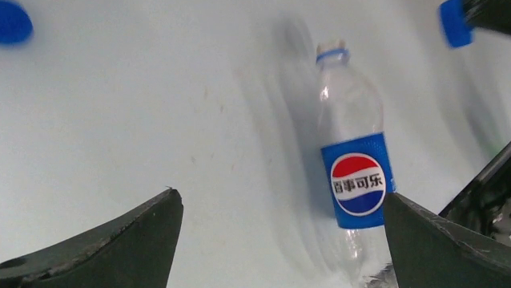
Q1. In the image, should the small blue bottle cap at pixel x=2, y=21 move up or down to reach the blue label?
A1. down

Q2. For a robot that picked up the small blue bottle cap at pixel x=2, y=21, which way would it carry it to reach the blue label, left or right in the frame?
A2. right

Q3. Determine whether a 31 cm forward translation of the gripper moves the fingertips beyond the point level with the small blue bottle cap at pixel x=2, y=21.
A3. yes

